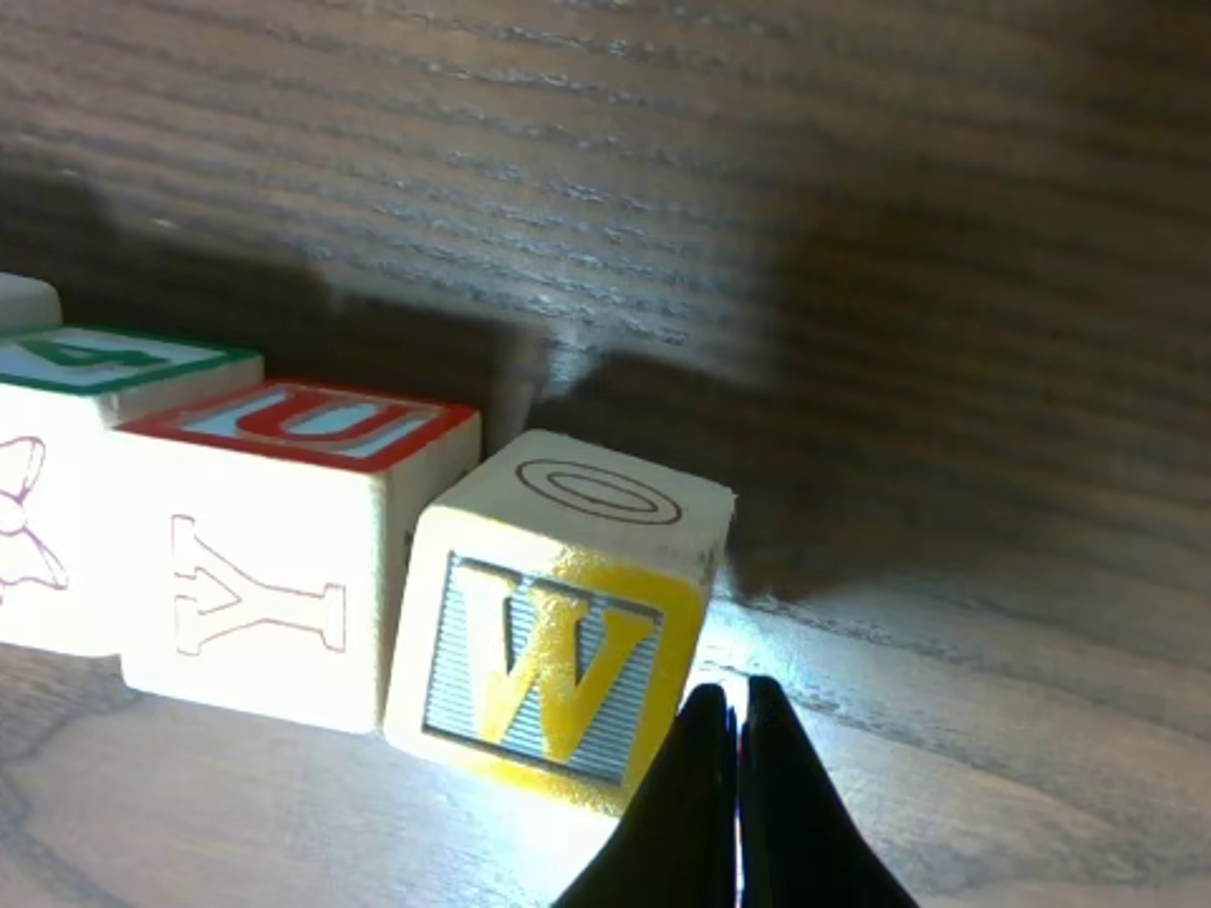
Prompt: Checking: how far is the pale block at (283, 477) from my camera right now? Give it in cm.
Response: Roughly 8.2 centimeters from the viewpoint.

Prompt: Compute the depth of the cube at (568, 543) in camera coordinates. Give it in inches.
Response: Maybe 3.3 inches.

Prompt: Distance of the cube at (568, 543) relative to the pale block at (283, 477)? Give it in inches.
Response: Just about 1.2 inches.

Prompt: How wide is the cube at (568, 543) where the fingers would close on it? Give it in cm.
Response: 3.0 centimeters or so.

